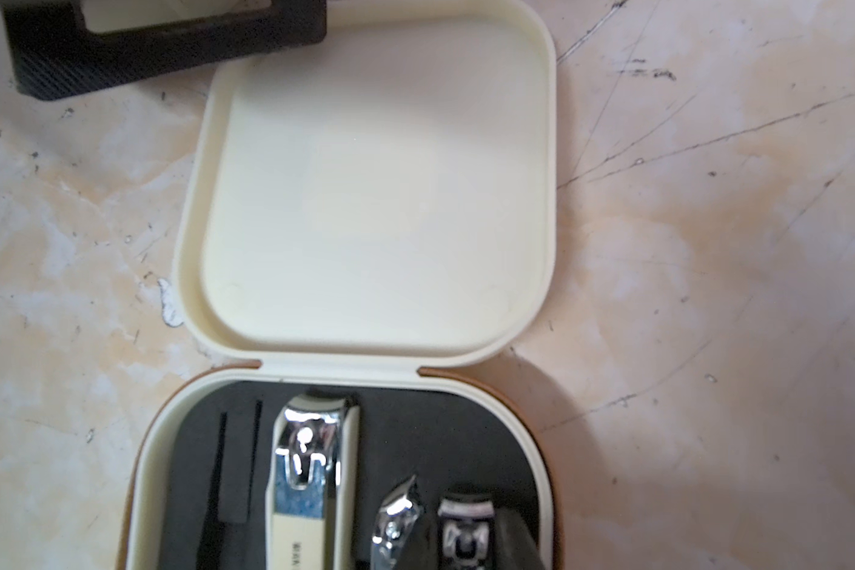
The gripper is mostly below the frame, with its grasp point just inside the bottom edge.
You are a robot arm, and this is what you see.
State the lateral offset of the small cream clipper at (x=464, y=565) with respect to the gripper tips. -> Something like 0.1 centimeters right.
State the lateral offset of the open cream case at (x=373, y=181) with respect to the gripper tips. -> Something like 2.7 centimeters left.
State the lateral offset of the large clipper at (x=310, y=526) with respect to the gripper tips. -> Something like 3.8 centimeters left.
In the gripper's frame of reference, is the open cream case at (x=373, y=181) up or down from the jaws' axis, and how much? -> A correction of 6.7 centimeters up.
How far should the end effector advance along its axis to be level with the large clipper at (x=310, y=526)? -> 0.9 centimeters.
